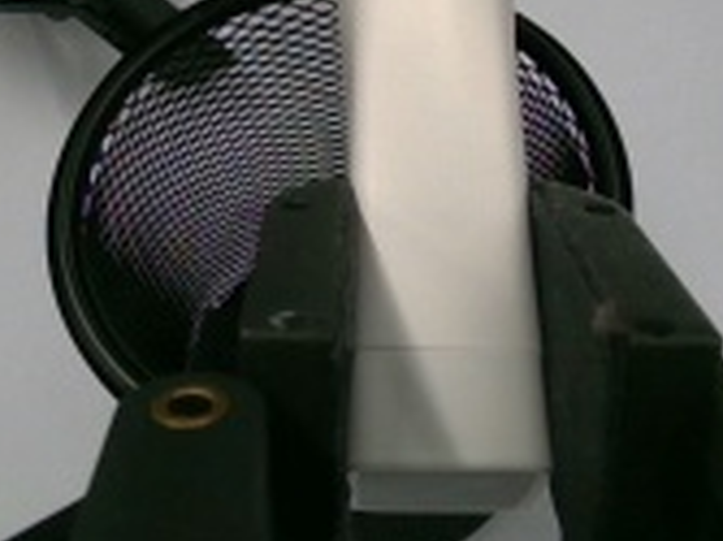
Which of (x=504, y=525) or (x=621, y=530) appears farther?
(x=504, y=525)

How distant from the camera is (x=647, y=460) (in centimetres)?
7.4

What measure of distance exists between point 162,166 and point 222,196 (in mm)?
25

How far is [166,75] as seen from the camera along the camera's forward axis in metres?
0.164

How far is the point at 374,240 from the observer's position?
100 millimetres

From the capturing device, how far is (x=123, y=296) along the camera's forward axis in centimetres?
16.2

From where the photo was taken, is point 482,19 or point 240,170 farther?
point 240,170

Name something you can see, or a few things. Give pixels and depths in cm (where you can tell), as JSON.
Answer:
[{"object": "black mesh cup", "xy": [188, 157]}, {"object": "white tube", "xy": [426, 140], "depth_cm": 10.7}]

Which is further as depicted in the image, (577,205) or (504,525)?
(504,525)

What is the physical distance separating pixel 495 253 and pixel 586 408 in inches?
0.95

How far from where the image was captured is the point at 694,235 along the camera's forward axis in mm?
247

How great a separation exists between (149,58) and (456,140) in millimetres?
73

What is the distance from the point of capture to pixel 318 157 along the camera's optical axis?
20.7 cm

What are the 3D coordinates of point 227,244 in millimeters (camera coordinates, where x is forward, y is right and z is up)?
(212, -30, 6)

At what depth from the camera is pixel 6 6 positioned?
236mm

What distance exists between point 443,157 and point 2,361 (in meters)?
0.175

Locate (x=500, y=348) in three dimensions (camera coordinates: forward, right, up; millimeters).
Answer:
(95, 14, -7)

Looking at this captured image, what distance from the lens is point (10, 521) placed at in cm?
22.5
